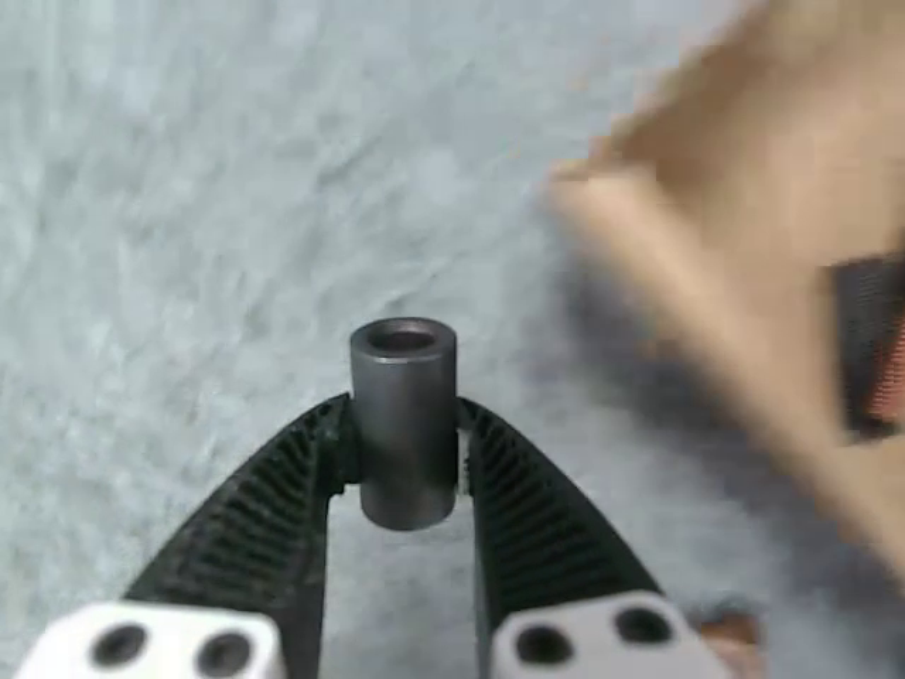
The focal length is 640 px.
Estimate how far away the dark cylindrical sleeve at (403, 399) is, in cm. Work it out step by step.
Real size ≈ 4.2 cm
Edge pixels: (403, 317), (403, 531)
Apparent size = 531 − 317 = 214 px
Distance = focal length × real size / apparent size = 640 × 4.2 / 214 = 12.6 cm
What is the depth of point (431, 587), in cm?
17.7
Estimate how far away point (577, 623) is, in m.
0.076
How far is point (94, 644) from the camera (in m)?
0.072
